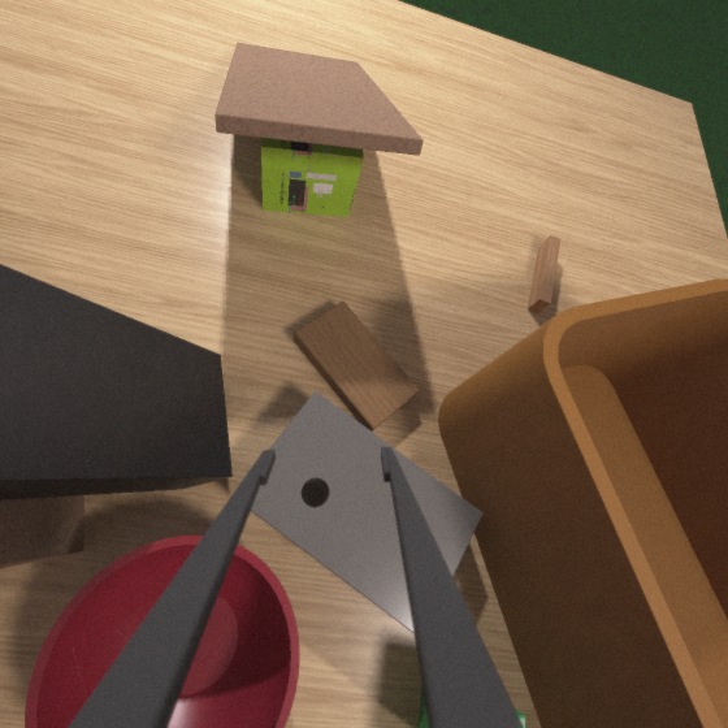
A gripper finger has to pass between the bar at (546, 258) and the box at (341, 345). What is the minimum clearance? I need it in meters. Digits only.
0.128
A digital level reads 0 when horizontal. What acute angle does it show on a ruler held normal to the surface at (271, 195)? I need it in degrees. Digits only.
0
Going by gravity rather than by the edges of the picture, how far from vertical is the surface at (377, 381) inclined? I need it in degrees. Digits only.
90
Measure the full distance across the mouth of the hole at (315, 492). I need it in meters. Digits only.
0.015
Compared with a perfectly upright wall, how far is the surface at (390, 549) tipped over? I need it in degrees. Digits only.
90
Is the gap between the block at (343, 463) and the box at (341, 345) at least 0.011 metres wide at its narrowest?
no
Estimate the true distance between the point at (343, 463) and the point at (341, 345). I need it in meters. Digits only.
0.079
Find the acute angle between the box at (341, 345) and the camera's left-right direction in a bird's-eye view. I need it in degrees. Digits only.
50
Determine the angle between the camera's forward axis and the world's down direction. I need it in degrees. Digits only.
24
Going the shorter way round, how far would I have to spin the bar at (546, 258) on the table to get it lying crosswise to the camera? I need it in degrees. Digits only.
71
